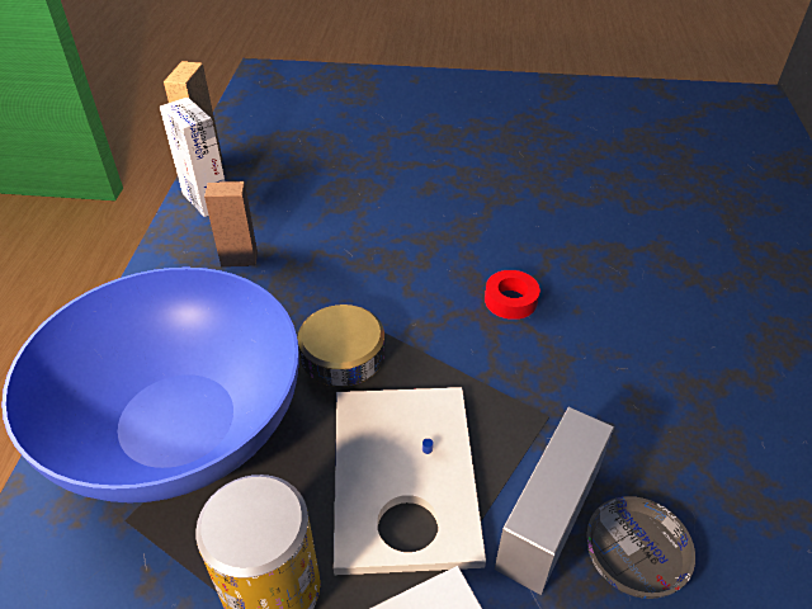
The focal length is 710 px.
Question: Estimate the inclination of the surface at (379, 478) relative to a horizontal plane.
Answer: approx. 0°

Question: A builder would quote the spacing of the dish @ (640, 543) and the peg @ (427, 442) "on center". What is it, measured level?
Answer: approx. 0.19 meters

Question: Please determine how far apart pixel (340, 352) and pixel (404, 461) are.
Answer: approx. 0.12 meters

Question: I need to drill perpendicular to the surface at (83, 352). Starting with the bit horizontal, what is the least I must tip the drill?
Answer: approx. 38°

